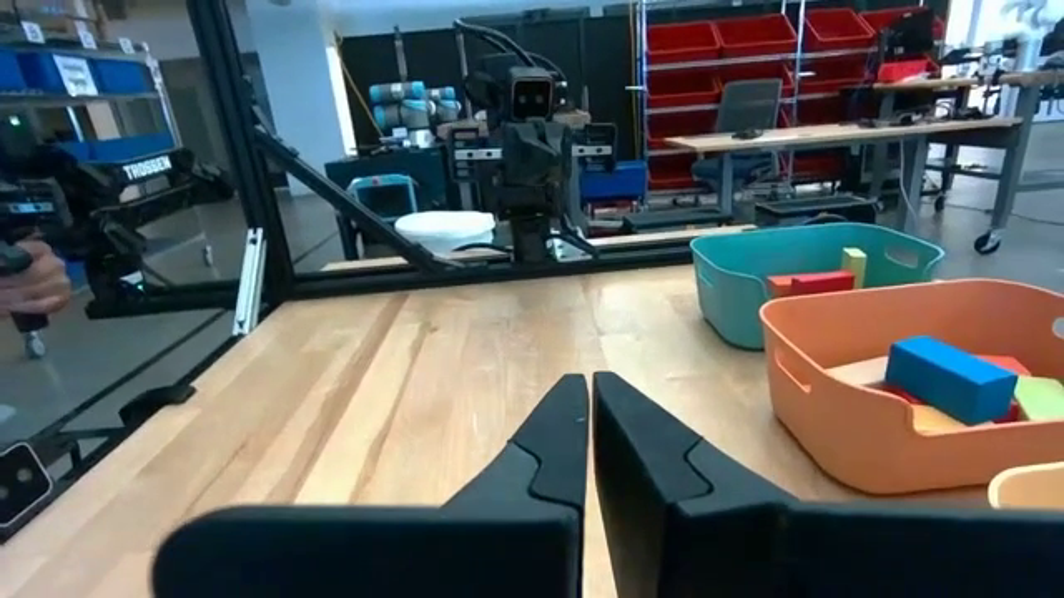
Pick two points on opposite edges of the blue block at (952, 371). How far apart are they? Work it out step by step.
Real size ≈ 3.9 cm
Opposite edges: (937, 407), (961, 351)
Size in pixels = √((961 − 937)² + (407 − 351)²) = 61 px
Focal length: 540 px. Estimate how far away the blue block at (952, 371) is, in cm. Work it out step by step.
Depth = focal length × real size ÷ size in pixels = 540 × 3.9 ÷ 61 = 34.5 cm
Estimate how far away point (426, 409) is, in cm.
45.6
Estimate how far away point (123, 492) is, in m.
0.382
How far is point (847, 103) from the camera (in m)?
4.028
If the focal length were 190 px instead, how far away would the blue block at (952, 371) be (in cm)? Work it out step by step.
Depth = focal length × real size ÷ size in pixels = 190 × 3.9 ÷ 61 = 12.1 cm
